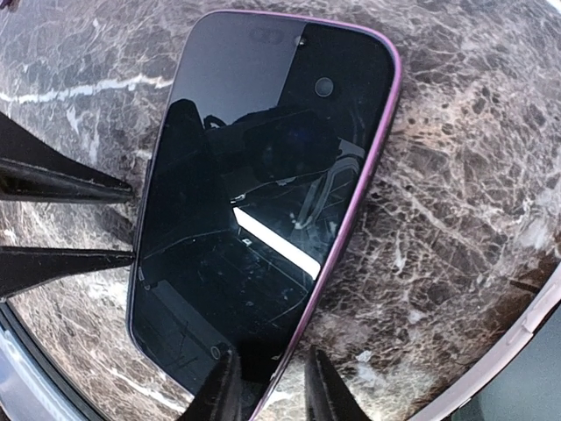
- Judge whether the point at 152,61 lies more than 6.5cm away from the camera.
[A] No
[B] Yes
- [B]
- What's the distance from my viewpoint to the worktop @ 456,175?
[A] 17.6cm
[B] 8.2cm
- [B]
- Quick one: depth of the point at 140,104?
[A] 21.9cm
[B] 6.4cm
[C] 11.9cm
[D] 40.5cm
- [C]
